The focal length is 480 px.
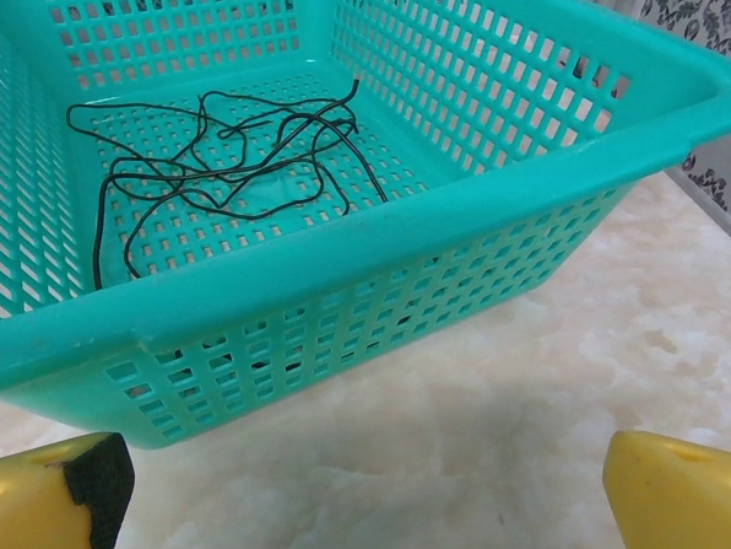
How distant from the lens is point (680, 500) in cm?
7.3

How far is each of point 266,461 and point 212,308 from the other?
0.344 ft

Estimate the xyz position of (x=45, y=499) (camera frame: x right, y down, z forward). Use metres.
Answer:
(-0.048, 0.033, 0.071)

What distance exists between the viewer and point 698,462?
0.247 feet

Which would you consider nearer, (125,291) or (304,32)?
(125,291)

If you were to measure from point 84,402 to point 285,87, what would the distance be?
0.307 meters

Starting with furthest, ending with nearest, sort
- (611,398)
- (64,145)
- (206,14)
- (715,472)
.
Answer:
(206,14) → (64,145) → (611,398) → (715,472)

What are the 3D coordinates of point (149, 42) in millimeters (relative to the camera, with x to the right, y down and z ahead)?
(-154, -165, 341)

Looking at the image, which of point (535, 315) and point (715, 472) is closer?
point (715, 472)

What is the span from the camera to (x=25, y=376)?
0.249 ft

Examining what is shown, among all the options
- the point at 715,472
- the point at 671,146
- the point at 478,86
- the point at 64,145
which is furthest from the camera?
the point at 64,145

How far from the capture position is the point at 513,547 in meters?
0.152

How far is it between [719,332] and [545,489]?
0.119 meters

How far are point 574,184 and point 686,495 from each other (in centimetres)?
6.8

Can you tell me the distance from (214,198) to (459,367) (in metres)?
0.161

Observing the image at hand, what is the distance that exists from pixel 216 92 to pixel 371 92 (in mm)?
109

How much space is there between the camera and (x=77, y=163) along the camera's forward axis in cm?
28.4

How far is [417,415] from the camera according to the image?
183 millimetres

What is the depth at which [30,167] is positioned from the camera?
0.706 feet

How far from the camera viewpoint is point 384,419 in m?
0.182

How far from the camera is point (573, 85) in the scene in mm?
205

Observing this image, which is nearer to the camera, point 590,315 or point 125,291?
point 125,291

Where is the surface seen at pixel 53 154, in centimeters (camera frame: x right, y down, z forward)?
(-16.8, -6.5, 25.7)
